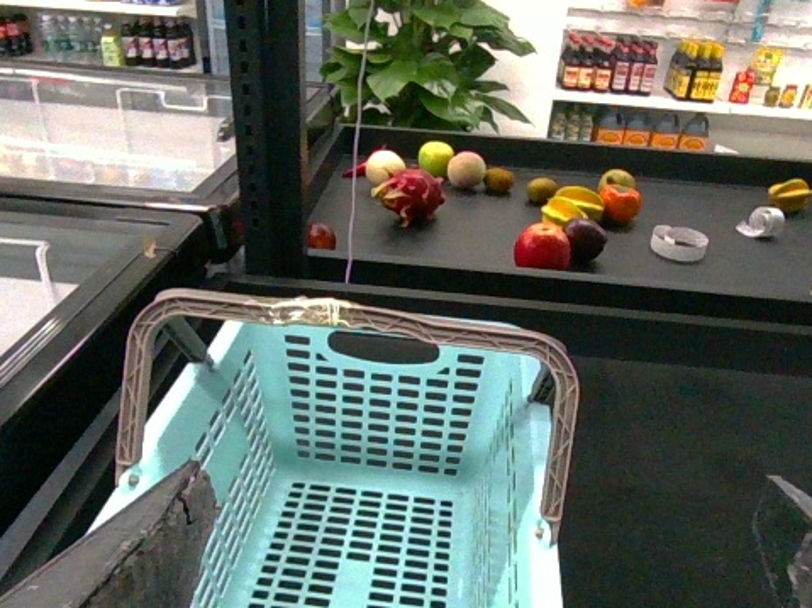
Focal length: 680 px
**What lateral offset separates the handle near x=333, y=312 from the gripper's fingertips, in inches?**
That's 2.3 inches left.

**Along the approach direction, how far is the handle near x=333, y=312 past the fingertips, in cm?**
Estimated 29.4 centimetres.

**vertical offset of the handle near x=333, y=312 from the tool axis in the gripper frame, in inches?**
It's 4.4 inches down in the gripper's frame.

